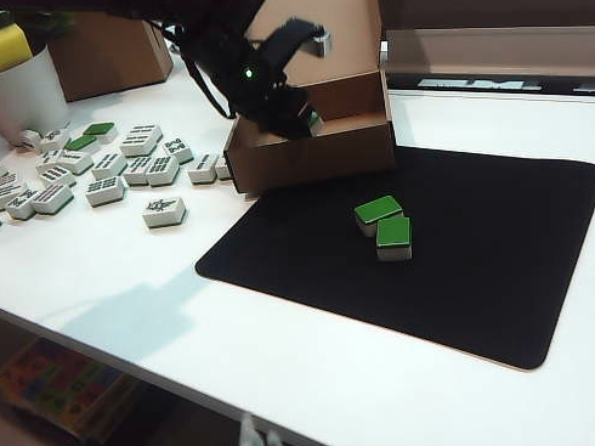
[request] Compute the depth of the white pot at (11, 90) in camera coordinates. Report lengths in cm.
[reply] 92.5 centimeters
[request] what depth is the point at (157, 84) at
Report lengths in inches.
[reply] 43.1 inches
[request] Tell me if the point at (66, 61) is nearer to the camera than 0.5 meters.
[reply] no
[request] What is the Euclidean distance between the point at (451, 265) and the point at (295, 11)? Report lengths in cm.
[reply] 49.6 centimeters
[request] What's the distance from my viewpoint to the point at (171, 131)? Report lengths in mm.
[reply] 907 millimeters
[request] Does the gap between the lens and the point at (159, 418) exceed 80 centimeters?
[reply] yes
